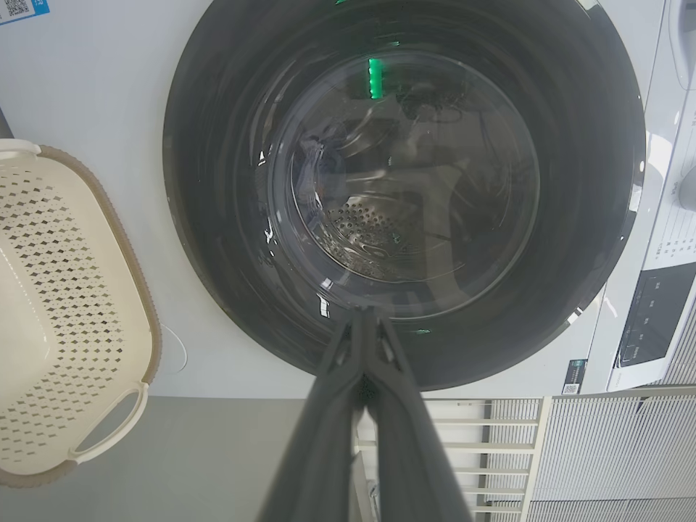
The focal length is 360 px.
Along the camera's viewing axis, the surface at (274, 222) is 46.4 centimetres out.
Seen from the camera, the surface at (148, 40) lies at a depth of 39.3 centimetres.
The distance from the camera to the surface at (233, 275) is 44.0 centimetres.
The depth of the surface at (6, 98) is 43.7 centimetres.
From the viewpoint of this photo, the surface at (188, 231) is 41.6 centimetres away.
